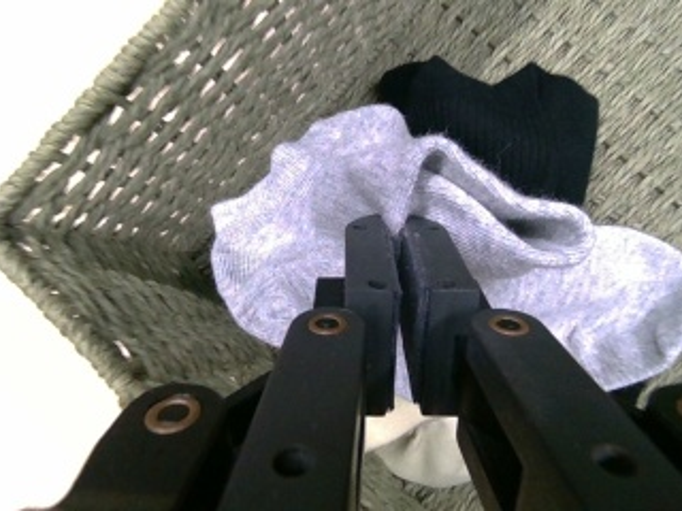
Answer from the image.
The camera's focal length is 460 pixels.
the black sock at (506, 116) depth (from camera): 7.5 in
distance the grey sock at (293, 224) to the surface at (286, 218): 0.1 in
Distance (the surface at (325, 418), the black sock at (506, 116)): 6.7 in
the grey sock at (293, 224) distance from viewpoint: 6.0 in
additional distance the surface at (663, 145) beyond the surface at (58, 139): 3.0 in
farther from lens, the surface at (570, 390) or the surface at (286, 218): the surface at (286, 218)
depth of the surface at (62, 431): 10.2 in
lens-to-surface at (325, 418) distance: 2.3 in
